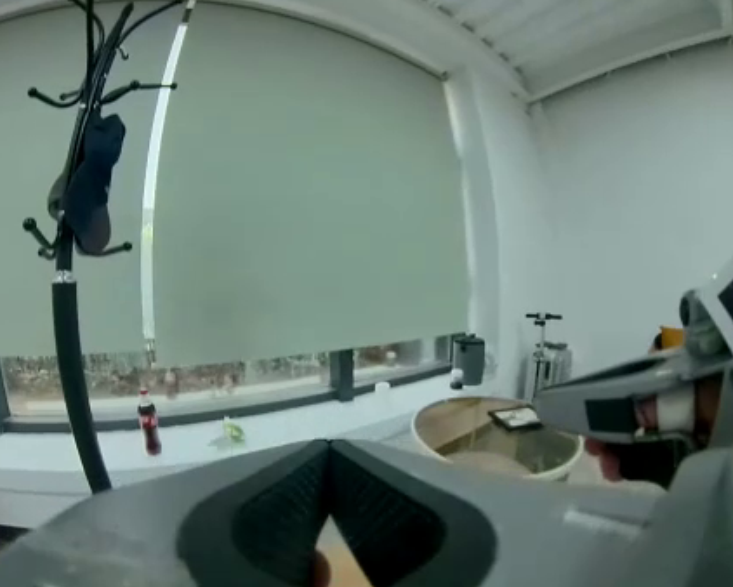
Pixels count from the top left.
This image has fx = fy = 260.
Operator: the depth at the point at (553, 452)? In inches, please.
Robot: The camera is 34.2 inches from the point at (553, 452).
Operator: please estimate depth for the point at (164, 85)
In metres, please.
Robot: I'd estimate 0.452 metres.
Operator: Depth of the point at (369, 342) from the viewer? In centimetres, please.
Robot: Around 124.9 centimetres.
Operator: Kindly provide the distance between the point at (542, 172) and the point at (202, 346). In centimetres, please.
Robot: Around 279.5 centimetres.
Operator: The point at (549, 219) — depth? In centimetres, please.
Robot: Depth: 205.1 centimetres.
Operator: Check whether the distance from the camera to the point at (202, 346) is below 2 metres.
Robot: Yes
